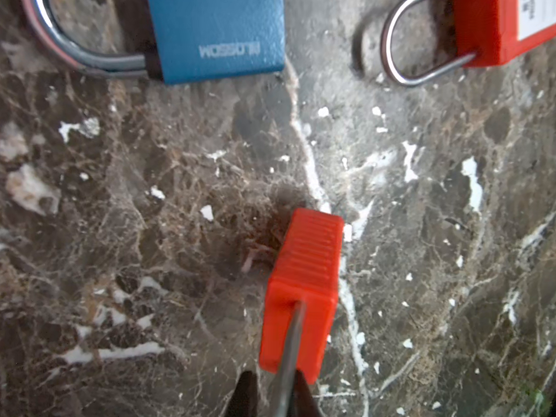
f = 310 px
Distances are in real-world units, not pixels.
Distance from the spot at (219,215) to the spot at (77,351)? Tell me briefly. Straight line: 7.9 centimeters.
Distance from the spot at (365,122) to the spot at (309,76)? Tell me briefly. Straight line: 3.1 centimeters.
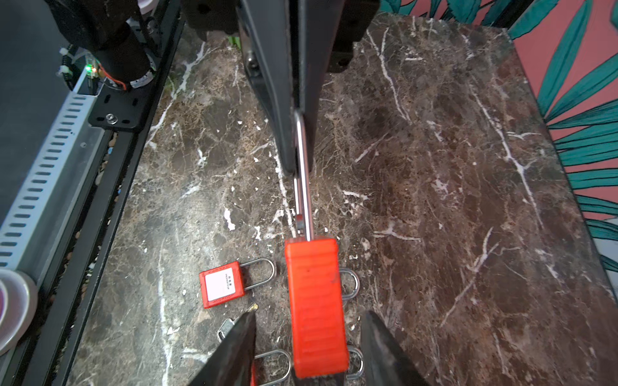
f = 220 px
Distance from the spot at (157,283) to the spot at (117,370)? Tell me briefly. Straight line: 8.5 centimeters.
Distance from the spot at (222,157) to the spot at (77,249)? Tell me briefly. Straight line: 20.4 centimeters.
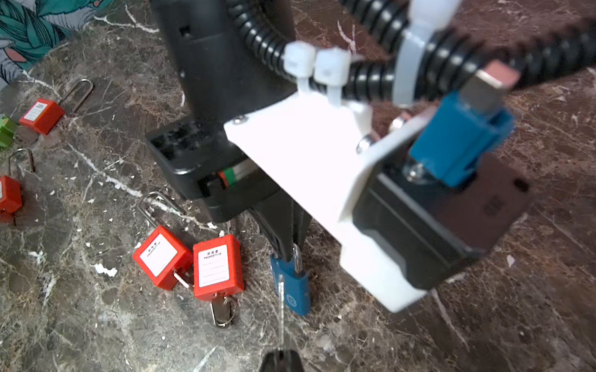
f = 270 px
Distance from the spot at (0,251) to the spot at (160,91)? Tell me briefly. Straight line: 27.3 centimeters.
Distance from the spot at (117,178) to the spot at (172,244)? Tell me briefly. Straight line: 14.5 centimeters.
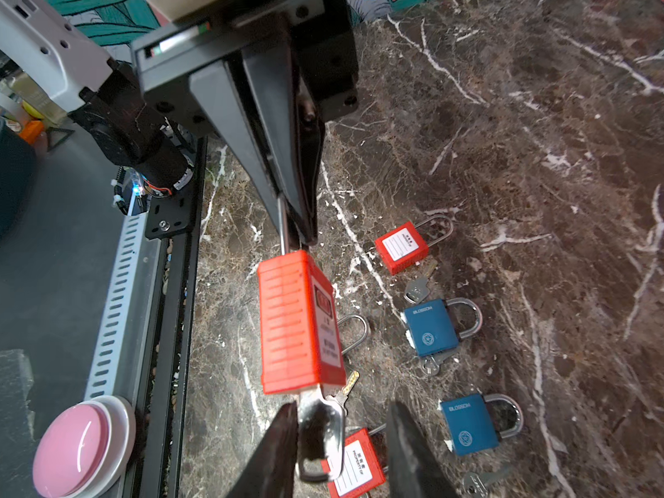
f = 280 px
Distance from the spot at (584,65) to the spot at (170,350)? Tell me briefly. Straight line: 63.6 centimeters.
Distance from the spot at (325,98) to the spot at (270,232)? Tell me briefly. Straight line: 23.2 centimeters.
